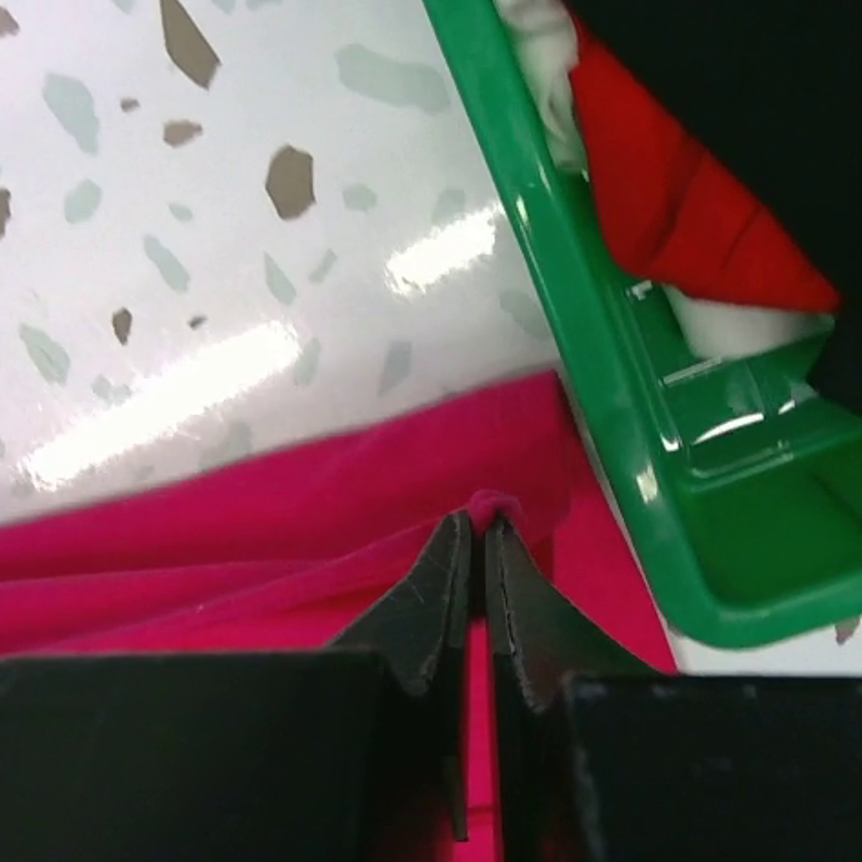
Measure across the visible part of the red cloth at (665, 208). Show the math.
True span ≈ 3.0 cm
Edge pixels: (614, 260), (714, 159)
Apparent span = sqrt((714 - 614)^2 + (260 - 159)^2) = 142 px
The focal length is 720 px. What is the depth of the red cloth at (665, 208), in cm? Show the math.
Distance = focal length * true span / apparent span = 720 * 3.0 / 142 = 15.2 cm
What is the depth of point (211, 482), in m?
0.21
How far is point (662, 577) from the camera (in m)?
0.15
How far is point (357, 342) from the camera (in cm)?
20.7
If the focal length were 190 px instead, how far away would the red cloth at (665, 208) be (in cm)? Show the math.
Distance = focal length * true span / apparent span = 190 * 3.0 / 142 = 4.0 cm
